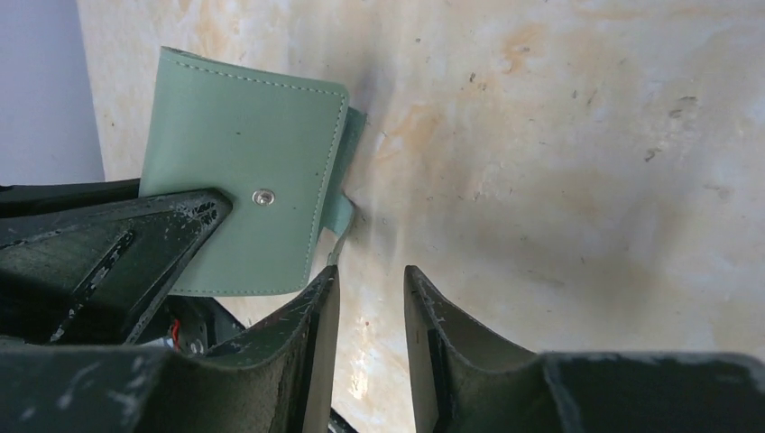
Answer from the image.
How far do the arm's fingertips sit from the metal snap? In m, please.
0.055 m.
